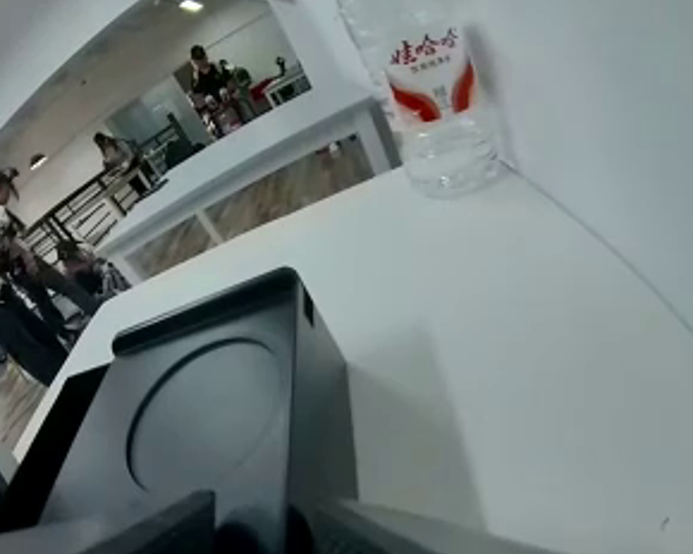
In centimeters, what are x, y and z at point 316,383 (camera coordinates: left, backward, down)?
(1.1, -14.5, 4.4)

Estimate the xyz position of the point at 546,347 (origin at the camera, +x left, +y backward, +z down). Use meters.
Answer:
(-0.107, -0.186, 0.035)

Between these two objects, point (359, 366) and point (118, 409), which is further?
point (359, 366)

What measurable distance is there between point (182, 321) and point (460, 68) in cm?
27.1

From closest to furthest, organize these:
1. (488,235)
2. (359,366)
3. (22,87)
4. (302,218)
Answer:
1. (359,366)
2. (488,235)
3. (302,218)
4. (22,87)

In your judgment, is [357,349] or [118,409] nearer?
[118,409]

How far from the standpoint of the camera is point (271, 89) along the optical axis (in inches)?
151.59

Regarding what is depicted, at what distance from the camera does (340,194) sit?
0.451 m

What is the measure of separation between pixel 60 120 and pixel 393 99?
15.899ft

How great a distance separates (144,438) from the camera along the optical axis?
125 mm

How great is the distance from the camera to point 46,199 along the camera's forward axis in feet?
11.623

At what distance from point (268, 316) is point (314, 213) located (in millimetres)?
296

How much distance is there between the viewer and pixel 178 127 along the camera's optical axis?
3815mm

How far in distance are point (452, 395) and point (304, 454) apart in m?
0.098

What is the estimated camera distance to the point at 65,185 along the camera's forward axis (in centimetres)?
361.8

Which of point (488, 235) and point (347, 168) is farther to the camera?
point (347, 168)

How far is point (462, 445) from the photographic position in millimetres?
161

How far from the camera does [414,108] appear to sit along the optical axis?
0.289 meters

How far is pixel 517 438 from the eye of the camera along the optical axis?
0.507 feet

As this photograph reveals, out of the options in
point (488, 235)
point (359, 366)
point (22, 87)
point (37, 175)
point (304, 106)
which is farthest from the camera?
point (37, 175)

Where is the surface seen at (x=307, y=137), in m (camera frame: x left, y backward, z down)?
(0.097, -0.966, -0.382)

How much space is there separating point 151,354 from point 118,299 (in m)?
0.430

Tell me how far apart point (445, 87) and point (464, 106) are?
0.072 ft
